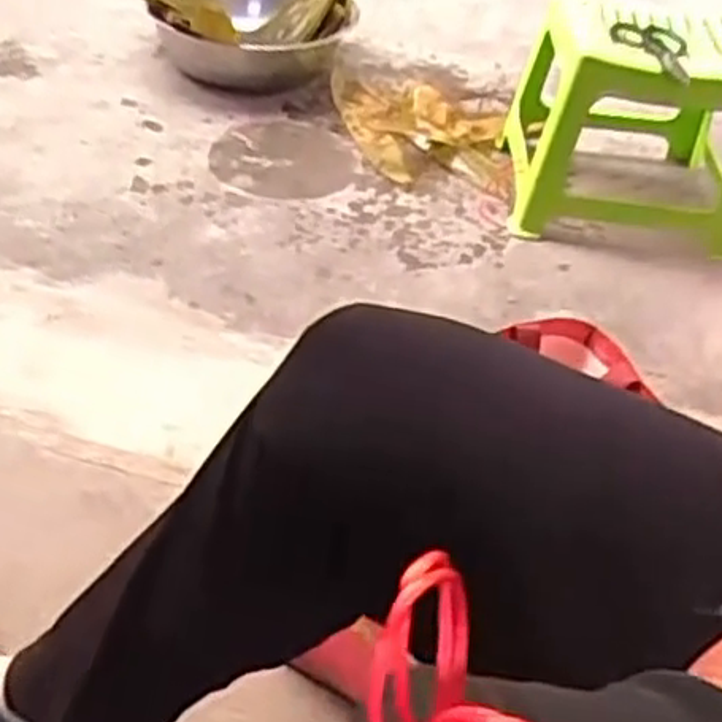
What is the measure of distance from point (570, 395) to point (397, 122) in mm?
1194

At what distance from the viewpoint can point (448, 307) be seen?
1.369 meters

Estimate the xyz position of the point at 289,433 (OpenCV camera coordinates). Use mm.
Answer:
(-38, 38, 528)

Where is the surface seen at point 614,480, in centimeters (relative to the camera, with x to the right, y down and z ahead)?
(12.3, 5.8, 50.5)

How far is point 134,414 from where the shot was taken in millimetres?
1066

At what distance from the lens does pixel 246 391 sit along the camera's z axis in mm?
1143

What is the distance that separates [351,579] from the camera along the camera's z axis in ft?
1.799

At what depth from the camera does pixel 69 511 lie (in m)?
0.962

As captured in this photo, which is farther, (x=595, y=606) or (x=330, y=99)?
(x=330, y=99)

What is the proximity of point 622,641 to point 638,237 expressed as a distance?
1001mm

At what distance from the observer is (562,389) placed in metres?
0.491

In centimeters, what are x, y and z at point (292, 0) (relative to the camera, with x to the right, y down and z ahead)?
(-11.8, -61.6, 171.3)

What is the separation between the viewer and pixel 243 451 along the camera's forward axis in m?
0.533

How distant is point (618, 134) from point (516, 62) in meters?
0.314

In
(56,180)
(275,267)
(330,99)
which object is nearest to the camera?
(275,267)

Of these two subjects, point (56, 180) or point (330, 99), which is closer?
point (56, 180)

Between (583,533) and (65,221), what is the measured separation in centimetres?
102.5

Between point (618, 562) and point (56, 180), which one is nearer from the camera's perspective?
point (618, 562)

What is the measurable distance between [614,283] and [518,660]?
94.6 cm

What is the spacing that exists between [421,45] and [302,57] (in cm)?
29.8

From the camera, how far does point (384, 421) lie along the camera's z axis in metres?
0.519

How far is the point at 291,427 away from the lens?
527mm

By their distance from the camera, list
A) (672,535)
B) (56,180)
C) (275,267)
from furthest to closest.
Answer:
(56,180)
(275,267)
(672,535)
